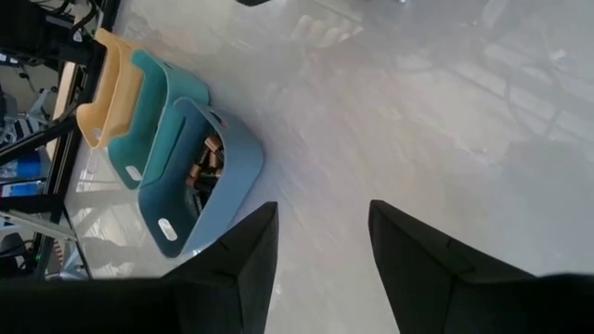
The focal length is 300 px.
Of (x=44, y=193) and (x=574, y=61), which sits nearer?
(x=574, y=61)

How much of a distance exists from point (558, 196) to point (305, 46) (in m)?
0.218

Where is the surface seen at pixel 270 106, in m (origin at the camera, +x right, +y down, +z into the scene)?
(-0.025, -0.061, 0.305)

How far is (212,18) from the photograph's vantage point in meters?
0.362

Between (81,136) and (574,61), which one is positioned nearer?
(574,61)

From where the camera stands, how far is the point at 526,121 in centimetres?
18.0

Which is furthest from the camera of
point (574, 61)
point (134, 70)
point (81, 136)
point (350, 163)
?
point (81, 136)

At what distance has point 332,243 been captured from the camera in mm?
262

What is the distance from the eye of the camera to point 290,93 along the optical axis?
29.0 cm

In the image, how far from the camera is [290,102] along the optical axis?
0.950 ft

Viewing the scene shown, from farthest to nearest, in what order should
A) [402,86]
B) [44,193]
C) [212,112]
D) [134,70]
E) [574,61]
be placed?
1. [44,193]
2. [134,70]
3. [212,112]
4. [402,86]
5. [574,61]

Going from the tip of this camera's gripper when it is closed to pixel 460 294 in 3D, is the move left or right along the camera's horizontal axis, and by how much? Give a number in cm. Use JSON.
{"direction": "right", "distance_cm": 2.1}

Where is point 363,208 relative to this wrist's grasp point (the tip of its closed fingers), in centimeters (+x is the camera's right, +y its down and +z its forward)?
(4.4, 1.5, 13.5)

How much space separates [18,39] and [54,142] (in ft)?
1.000

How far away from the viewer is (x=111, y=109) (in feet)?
1.290

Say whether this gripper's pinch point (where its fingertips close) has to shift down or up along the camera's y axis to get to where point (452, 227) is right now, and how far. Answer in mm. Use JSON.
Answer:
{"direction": "down", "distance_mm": 23}

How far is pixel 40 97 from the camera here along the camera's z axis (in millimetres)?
3351

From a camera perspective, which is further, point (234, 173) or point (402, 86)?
point (234, 173)

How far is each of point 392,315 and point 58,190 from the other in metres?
0.751

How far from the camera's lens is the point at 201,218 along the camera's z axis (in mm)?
275

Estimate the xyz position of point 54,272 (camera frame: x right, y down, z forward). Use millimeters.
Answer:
(-595, 262, 741)

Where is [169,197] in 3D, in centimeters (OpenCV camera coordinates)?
(-15.0, 3.6, 36.0)

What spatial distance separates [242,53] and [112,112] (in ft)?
0.659

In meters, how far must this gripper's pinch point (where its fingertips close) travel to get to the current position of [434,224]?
0.136

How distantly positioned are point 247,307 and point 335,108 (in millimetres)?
216

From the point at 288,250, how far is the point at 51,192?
26.41 inches

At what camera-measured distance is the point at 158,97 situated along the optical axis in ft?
1.294
